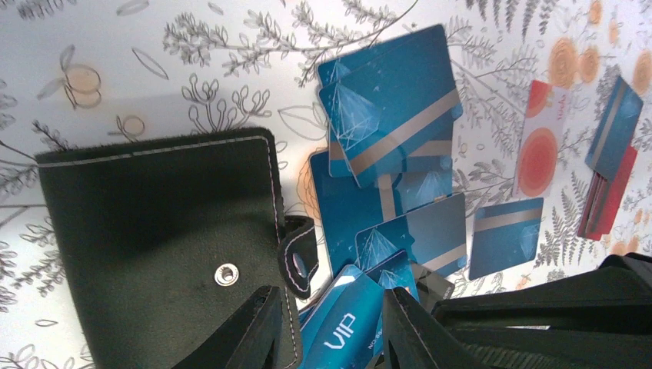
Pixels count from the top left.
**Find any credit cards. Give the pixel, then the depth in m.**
391,115, 0.174 meters

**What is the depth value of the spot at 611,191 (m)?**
0.330 meters

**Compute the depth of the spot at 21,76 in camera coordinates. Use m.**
0.102 meters

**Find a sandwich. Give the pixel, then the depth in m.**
I'd need a view that shows the sandwich, and this one doesn't.

